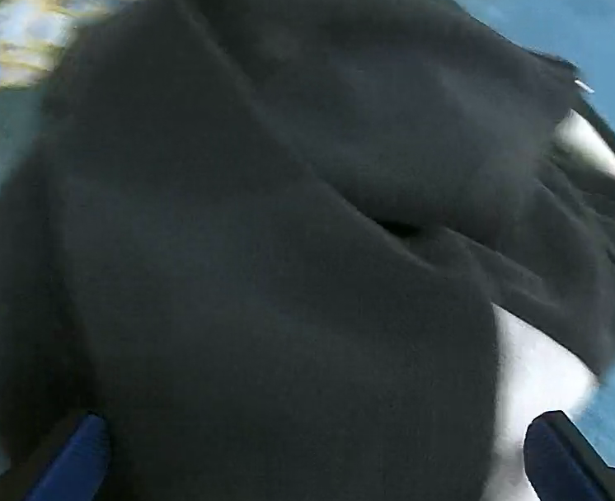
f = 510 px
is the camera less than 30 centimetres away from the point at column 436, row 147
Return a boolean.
true

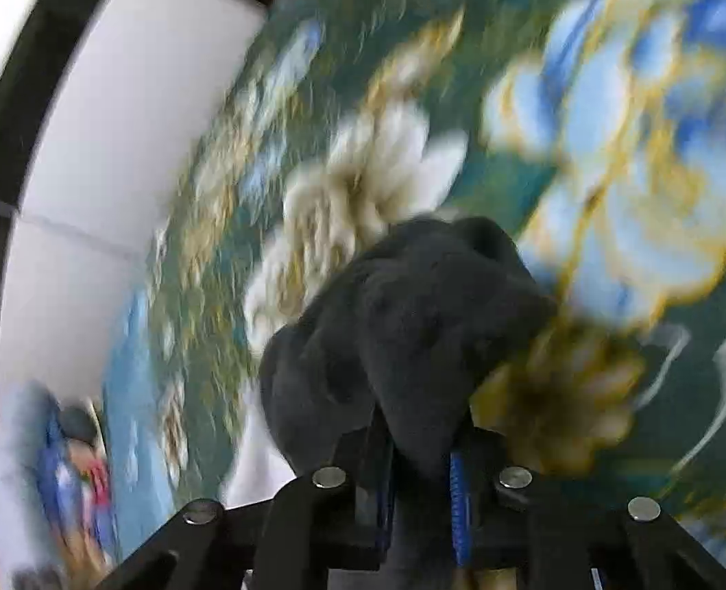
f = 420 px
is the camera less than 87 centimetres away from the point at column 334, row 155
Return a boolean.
true

